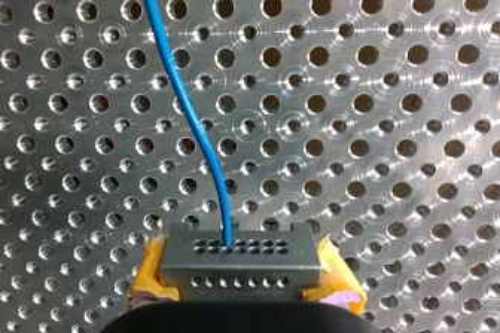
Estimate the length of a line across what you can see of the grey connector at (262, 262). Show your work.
True size: about 4.3 cm
Opposite edges: (161, 262), (319, 262)
Size in the image = 319 - 161 = 158 px
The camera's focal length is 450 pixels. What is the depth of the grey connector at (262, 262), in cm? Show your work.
Depth = focal length * true size / size in the image = 450 * 4.3 / 158 = 12.2 cm
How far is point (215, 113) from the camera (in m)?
0.206
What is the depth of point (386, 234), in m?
0.216
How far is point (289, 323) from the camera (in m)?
0.083
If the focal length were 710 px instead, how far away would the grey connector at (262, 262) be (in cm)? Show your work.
Depth = focal length * true size / size in the image = 710 * 4.3 / 158 = 19.3 cm
